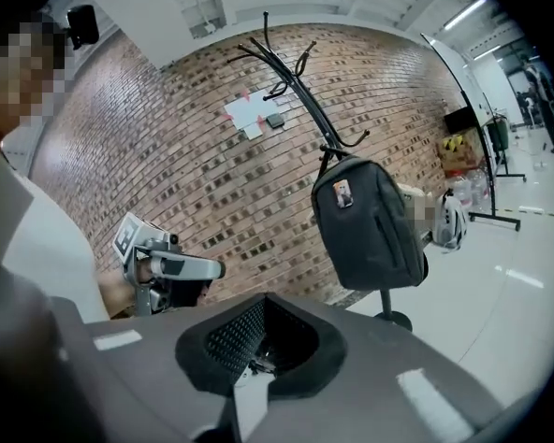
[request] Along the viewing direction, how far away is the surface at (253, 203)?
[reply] approx. 83.4 cm
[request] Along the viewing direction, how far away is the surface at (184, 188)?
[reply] approx. 78.3 cm
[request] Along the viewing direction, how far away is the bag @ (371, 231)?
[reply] approx. 34.1 cm
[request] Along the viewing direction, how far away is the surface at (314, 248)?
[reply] approx. 89.6 cm
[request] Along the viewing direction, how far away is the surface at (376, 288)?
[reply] approx. 39.1 cm
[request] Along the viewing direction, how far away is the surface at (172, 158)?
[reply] approx. 75.1 cm
